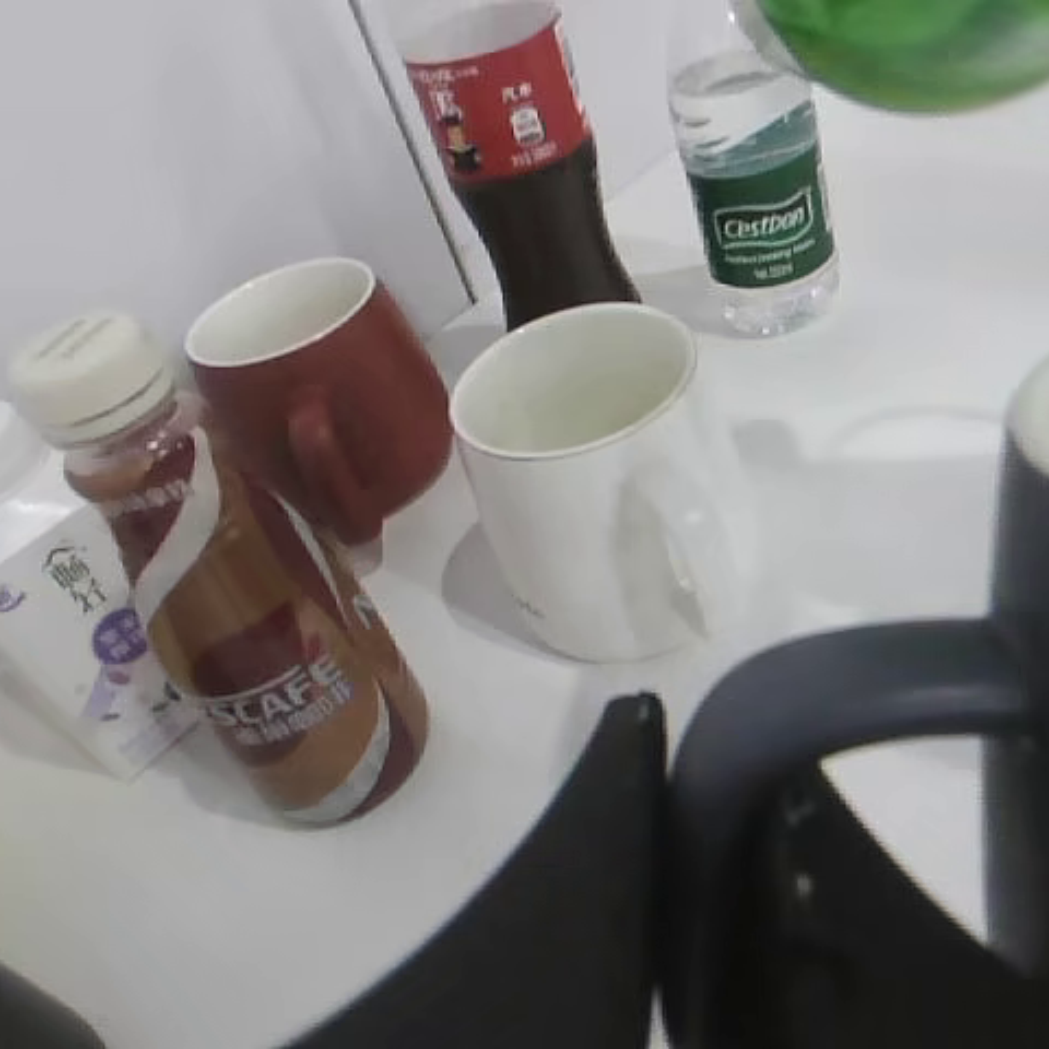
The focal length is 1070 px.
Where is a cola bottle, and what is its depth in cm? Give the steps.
Position in the image: (512, 145)
Edge pixels: (451, 181), (592, 141)
Apparent size = sqrt((592 - 451)^2 + (181 - 141)^2) = 147 px
Real size ≈ 5.7 cm
Depth = focal length * real size / apparent size = 1070 * 5.7 / 147 = 41.5 cm
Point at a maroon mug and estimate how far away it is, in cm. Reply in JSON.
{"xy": [320, 396], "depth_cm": 40.8}
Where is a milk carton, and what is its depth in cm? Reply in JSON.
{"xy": [68, 634], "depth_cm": 33.9}
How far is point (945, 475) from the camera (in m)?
0.390
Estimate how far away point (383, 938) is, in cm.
30.0
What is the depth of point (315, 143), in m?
0.502
